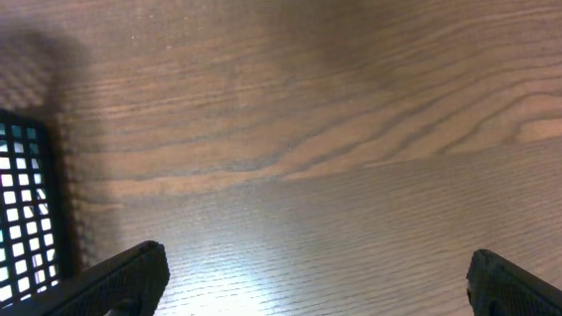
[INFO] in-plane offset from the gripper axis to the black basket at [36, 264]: 21 centimetres left, 10 centimetres down.
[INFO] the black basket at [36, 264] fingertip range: 26 centimetres.
